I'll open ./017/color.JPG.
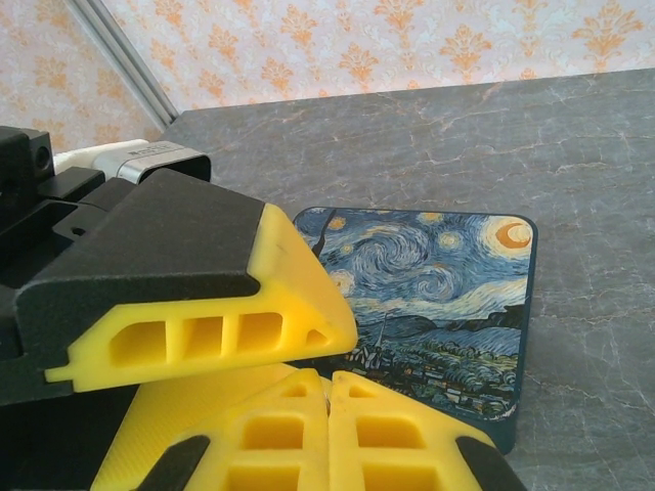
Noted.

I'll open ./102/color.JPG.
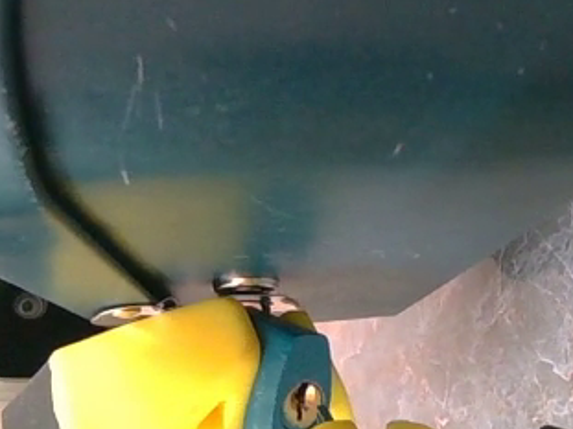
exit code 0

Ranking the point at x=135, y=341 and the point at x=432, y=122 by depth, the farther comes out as the point at x=135, y=341.
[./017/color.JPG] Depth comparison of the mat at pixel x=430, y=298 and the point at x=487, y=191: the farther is the point at x=487, y=191.
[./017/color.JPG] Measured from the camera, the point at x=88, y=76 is 66.5 centimetres away.
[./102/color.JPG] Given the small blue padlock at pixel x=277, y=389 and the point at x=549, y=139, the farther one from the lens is the small blue padlock at pixel x=277, y=389.
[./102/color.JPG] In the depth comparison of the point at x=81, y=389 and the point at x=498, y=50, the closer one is the point at x=498, y=50.
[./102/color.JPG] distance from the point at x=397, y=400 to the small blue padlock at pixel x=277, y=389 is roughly 20.5 centimetres
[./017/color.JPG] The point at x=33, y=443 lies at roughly 9.3 centimetres from the camera.
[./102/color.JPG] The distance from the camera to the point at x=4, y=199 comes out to 7.1 centimetres.
